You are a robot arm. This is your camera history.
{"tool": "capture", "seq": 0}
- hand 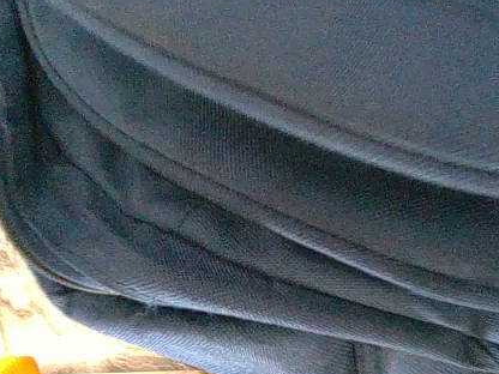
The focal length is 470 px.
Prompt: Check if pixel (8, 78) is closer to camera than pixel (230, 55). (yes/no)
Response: no

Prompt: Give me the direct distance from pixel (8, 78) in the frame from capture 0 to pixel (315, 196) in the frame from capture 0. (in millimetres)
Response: Roughly 123 millimeters.

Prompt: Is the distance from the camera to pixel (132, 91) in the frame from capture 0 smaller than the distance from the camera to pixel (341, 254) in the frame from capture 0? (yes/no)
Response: no

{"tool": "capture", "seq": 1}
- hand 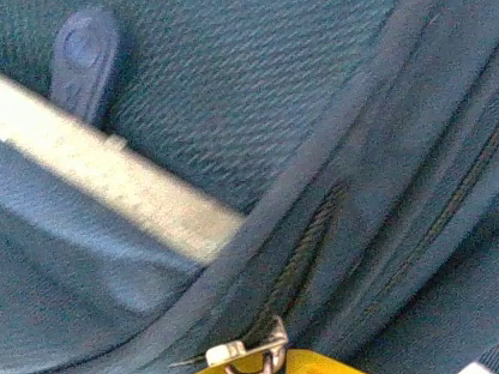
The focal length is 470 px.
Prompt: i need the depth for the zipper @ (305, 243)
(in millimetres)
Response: 81 millimeters.

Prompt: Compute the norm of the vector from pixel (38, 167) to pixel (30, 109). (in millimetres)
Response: Around 10 millimeters.

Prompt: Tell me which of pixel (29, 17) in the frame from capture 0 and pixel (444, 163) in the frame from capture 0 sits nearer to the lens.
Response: I'd say pixel (444, 163) in the frame from capture 0.

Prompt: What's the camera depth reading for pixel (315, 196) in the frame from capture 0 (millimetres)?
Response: Roughly 109 millimeters.

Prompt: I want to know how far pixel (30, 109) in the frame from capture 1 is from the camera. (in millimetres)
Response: Estimated at 84 millimeters.

